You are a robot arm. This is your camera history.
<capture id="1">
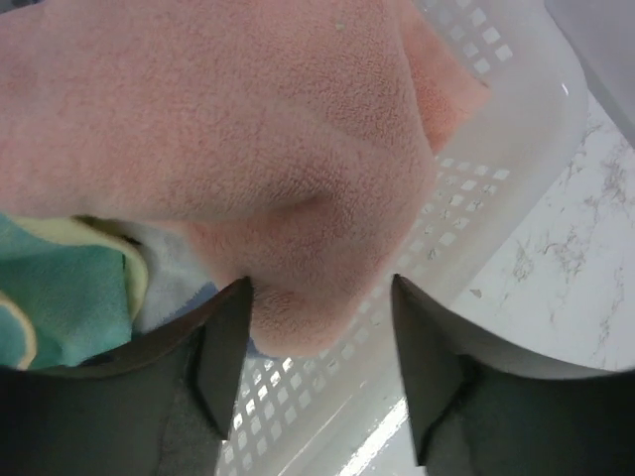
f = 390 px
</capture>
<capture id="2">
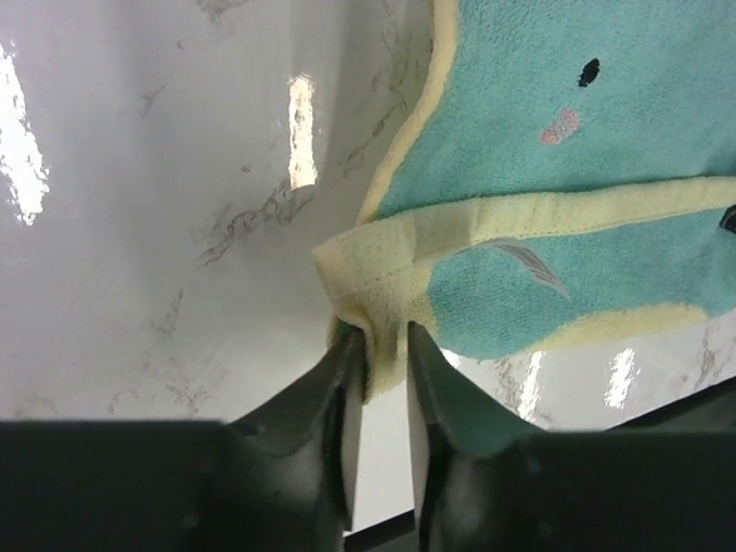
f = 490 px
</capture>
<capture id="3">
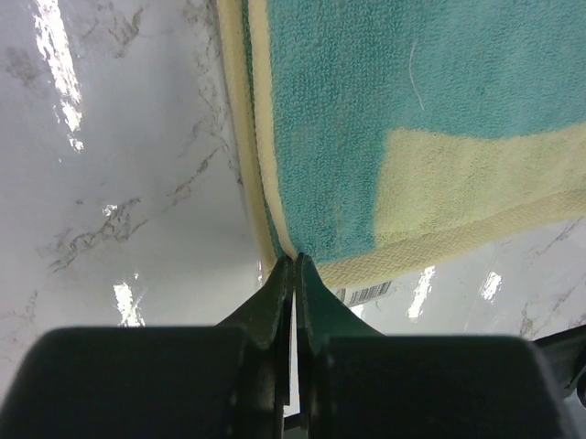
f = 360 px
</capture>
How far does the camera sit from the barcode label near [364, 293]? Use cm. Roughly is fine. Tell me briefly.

19 centimeters.

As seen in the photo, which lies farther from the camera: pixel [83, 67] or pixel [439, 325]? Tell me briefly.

Pixel [439, 325] is farther.

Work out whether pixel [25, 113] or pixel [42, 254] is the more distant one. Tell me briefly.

My answer is pixel [42, 254].

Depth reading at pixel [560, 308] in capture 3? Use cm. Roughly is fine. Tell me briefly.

Close to 28 centimeters.

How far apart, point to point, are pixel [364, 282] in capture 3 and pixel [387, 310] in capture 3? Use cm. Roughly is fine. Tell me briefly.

Straight line: 5 centimeters.

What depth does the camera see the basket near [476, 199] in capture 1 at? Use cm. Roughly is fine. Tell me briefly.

I'd estimate 19 centimeters.

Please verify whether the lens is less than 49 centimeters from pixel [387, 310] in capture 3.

yes

